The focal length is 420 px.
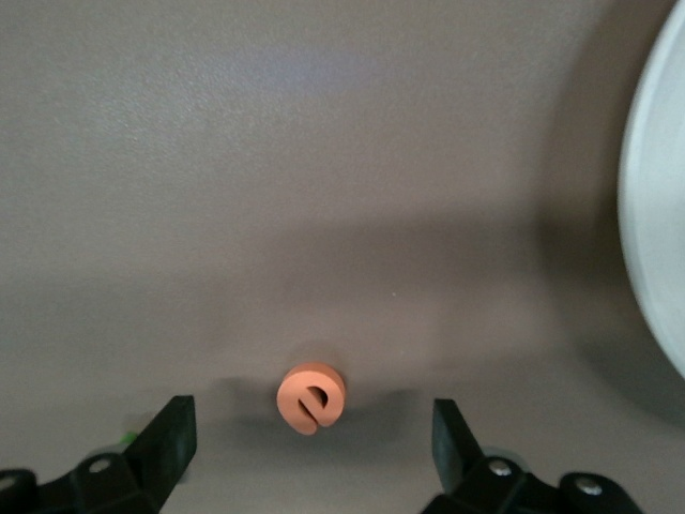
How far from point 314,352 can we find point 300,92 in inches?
3.79

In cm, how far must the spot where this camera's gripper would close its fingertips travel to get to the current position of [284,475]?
3.6

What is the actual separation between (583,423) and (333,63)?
16.5 cm

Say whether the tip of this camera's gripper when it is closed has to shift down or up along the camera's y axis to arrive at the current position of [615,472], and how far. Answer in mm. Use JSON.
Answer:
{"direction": "down", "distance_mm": 26}

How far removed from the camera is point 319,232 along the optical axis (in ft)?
0.501

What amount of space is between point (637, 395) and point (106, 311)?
20.9cm

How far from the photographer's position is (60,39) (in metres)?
0.144

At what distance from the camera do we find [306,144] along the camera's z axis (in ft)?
0.482

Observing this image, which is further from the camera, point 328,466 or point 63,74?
point 328,466

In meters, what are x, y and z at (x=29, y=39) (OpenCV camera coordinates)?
(-0.111, -0.077, 0.145)

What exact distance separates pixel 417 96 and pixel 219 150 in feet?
0.237

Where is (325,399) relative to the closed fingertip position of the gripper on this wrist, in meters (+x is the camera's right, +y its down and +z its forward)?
(0.003, -0.004, 0.001)

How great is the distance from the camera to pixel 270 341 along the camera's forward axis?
16.2cm

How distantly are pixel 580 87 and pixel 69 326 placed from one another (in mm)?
209

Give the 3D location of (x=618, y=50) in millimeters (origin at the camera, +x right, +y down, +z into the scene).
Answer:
(90, -68, 135)

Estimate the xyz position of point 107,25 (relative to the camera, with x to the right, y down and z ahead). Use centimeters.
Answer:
(-8.3, -8.1, 14.3)

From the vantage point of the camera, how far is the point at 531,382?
159 mm

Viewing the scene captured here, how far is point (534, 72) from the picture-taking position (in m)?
0.138

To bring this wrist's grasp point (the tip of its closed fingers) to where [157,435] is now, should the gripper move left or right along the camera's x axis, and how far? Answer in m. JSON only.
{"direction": "left", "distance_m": 0.045}

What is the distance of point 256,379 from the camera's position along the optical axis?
0.165 meters

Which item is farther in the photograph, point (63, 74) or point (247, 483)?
point (247, 483)

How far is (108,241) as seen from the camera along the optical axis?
0.157m

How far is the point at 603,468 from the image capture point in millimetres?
164

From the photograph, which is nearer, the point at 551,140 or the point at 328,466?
the point at 551,140

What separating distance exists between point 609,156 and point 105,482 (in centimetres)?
17.9
